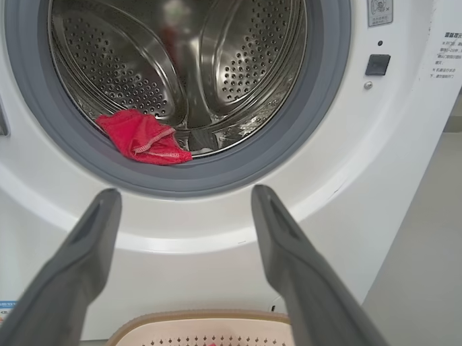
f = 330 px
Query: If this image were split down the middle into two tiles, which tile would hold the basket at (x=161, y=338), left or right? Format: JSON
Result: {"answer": "left"}
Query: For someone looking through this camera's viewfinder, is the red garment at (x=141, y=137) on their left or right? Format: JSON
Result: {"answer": "left"}
